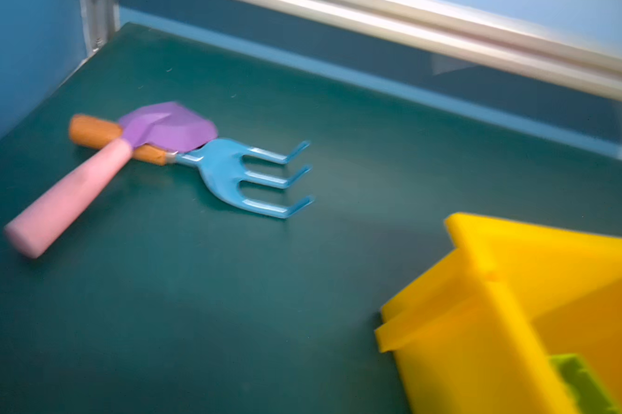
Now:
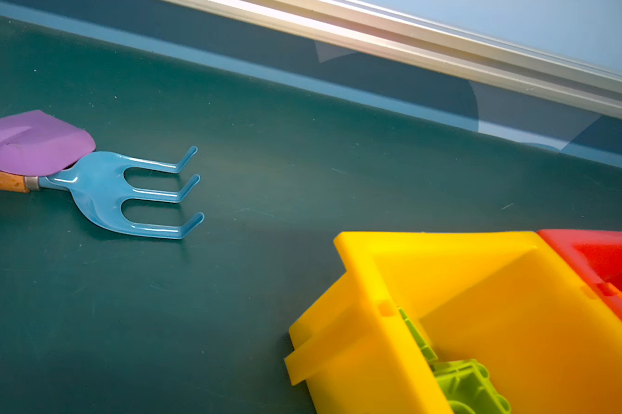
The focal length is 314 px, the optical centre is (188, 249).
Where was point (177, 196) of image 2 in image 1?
[284, 183]
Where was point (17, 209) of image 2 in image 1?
[155, 177]
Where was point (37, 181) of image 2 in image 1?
[173, 156]
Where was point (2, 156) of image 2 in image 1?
[153, 133]
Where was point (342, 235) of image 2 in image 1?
[454, 216]
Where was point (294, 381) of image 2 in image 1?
[383, 349]
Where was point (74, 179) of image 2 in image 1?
[199, 159]
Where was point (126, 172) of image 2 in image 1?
[242, 158]
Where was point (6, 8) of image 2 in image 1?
[146, 19]
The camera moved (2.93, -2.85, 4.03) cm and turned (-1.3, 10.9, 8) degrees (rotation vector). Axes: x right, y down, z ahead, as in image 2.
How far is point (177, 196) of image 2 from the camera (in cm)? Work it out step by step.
Same point in image 1: (284, 183)
Lens distortion: small
Corrected for the turn = (284, 183) rotated by (1.3, -10.9, -8) degrees = (212, 170)
Parallax in x = 212 - 177 = 35 px
Pixels from centre = 212 - 188 = 24 px
Depth = (focal length · move right - pixels from centre · move ahead) / parallax = (314 · 2.93 - 24 · 4.03) / 35 = (920.02 - 96.72) / 35 = 823.3 / 35 = 23.5 cm
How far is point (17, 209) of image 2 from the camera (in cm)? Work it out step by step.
Same point in image 1: (155, 177)
Lens distortion: small
Corrected for the turn = (155, 177) rotated by (1.3, -10.9, -8) degrees = (82, 176)
Parallax in x = 82 - 17 = 65 px
Pixels from centre = 82 - 188 = -106 px
Depth = (focal length · move right - pixels from centre · move ahead) / parallax = (314 · 2.93 - (-106) · 4.03) / 65 = (920.02 - (-427.18)) / 65 = 1347.2 / 65 = 20.7 cm
